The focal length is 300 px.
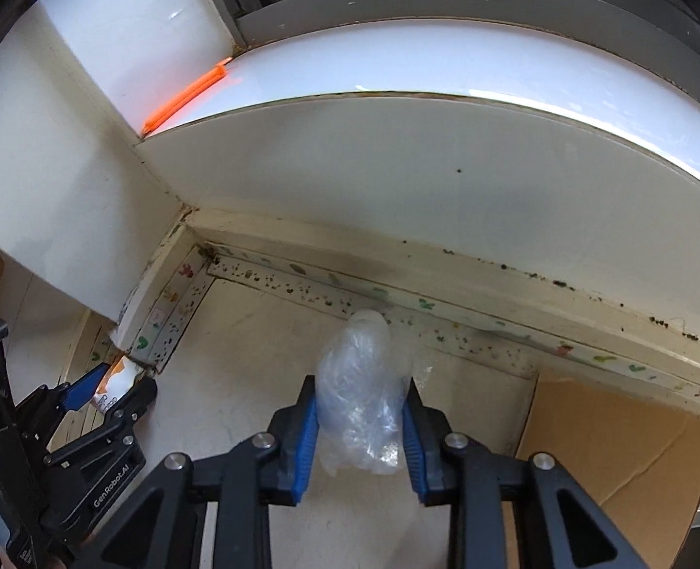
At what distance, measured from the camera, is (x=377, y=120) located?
8.2 centimetres

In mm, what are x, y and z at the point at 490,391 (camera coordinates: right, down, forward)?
(69, 52, 128)

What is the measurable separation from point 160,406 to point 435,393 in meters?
0.192

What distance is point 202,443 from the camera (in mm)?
154

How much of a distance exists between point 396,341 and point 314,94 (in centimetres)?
12.2

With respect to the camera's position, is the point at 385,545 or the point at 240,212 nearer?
the point at 385,545

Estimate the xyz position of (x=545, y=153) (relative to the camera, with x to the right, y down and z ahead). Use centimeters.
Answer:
(5.4, -3.8, 6.4)

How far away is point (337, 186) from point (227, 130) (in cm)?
5.6

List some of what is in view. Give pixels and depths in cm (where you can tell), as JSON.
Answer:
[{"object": "brown cardboard sheet", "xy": [614, 458]}, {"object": "stained skirting board", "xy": [454, 283], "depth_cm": 12.4}, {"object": "crumpled clear plastic wrapper", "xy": [359, 385]}, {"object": "cup", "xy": [116, 383], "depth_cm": 14.7}]

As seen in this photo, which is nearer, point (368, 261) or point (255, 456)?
point (255, 456)

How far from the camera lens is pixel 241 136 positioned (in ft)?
0.360

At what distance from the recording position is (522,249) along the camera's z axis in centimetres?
10.1

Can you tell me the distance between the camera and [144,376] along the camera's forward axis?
0.586ft

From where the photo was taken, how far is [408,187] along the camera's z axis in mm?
102

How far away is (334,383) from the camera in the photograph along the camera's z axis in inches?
3.82

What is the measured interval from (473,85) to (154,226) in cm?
21.3

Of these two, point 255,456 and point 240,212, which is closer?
point 255,456

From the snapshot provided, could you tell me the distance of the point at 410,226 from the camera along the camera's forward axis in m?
0.122
